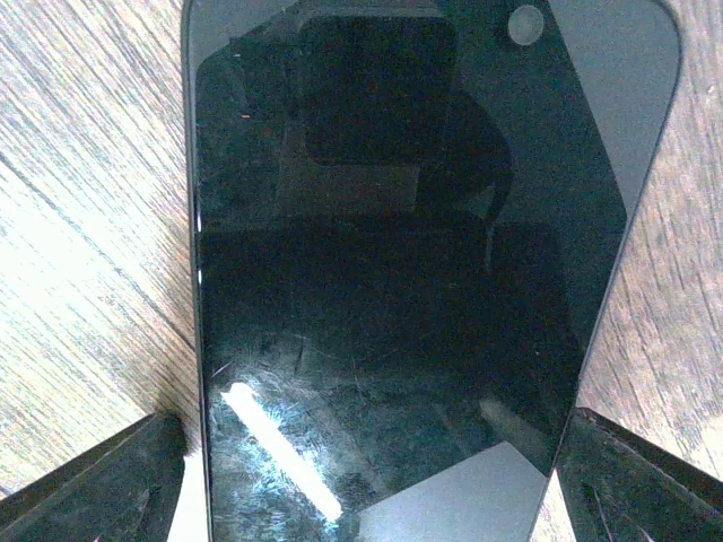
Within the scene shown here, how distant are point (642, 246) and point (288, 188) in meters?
0.065

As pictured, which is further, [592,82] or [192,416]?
[192,416]

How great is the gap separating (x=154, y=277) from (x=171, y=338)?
13 mm

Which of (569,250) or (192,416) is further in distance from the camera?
(192,416)

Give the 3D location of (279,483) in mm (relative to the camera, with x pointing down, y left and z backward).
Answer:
(42, 17, -89)

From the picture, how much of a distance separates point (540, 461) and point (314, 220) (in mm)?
68

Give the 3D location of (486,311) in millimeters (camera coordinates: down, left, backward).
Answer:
(6, -21, -76)

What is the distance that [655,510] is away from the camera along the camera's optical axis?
0.063 m

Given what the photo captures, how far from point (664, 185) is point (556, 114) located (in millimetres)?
28

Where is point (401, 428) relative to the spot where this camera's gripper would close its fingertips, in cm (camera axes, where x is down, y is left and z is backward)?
(-0.5, -0.6, 1.1)

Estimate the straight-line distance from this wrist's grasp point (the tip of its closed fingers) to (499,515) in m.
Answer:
0.034

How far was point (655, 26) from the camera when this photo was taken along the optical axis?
6.2cm

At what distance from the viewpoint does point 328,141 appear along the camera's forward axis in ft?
0.211

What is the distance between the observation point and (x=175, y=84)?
0.069 m

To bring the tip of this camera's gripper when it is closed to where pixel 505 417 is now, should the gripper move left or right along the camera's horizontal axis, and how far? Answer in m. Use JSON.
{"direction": "right", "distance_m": 0.026}

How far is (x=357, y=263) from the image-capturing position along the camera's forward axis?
71 millimetres

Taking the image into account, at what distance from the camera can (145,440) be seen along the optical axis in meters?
0.079

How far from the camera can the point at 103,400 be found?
92mm

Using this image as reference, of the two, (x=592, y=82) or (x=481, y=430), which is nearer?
(x=592, y=82)

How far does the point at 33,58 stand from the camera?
0.067 meters

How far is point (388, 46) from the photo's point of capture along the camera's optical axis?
6.1cm

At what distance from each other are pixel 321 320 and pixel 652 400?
2.96 inches

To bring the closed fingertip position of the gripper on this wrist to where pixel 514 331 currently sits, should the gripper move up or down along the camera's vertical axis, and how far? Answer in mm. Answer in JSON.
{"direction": "up", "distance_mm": 25}

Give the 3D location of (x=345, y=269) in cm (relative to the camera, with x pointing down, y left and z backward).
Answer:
(-0.1, 0.3, -7.2)

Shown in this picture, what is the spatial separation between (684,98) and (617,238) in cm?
2.5
